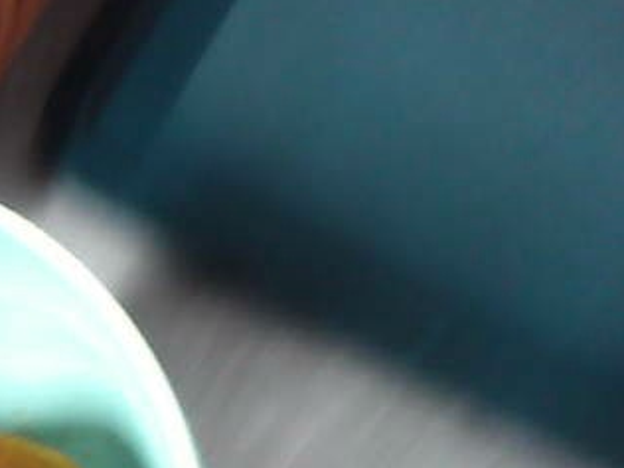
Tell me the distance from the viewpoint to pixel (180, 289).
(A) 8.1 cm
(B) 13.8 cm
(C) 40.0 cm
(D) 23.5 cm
(D) 23.5 cm
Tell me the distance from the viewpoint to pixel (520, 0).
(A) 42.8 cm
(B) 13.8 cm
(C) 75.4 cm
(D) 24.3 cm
(D) 24.3 cm
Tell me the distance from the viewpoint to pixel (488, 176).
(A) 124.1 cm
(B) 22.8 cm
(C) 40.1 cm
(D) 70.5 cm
(B) 22.8 cm
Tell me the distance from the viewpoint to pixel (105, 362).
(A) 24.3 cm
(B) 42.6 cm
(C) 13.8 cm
(C) 13.8 cm
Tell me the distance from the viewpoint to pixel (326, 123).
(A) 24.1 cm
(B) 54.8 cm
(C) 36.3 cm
(A) 24.1 cm
